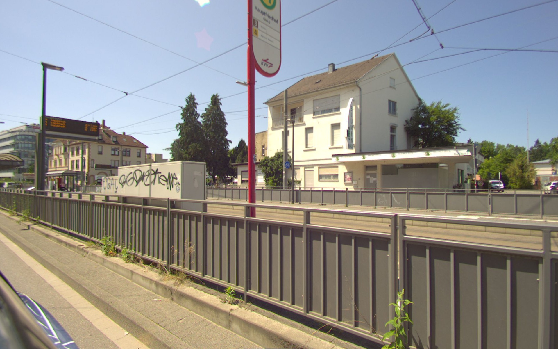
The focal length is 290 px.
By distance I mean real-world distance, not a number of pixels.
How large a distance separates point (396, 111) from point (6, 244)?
30285 mm

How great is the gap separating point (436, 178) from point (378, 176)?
14.2 feet

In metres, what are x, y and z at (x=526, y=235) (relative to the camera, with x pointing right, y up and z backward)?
(6.79, -1.61, -7.82)

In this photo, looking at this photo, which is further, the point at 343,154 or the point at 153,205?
the point at 343,154

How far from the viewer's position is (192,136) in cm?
4747

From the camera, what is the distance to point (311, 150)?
28.6 m

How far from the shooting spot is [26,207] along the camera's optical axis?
29.4 feet

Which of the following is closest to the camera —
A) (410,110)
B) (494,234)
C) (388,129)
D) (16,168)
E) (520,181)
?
(494,234)

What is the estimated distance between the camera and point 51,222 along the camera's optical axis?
729cm

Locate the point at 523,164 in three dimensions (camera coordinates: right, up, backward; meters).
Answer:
(48.28, 1.67, -56.31)

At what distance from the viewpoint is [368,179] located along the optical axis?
25.2 meters

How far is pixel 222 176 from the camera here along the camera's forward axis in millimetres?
49355

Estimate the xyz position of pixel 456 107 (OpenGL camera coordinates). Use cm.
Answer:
(1866, 660, -2976)

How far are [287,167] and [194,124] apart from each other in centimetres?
2858

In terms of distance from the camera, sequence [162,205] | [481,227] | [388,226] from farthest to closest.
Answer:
[388,226] → [481,227] → [162,205]

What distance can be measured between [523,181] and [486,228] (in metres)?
62.9

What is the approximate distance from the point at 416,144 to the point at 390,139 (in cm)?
446

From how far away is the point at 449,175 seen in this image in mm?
24296

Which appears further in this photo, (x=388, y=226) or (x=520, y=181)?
(x=520, y=181)

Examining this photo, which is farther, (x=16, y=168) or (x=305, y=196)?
(x=16, y=168)

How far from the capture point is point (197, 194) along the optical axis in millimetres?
3766

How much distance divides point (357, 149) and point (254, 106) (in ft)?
78.0

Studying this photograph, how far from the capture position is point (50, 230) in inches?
285
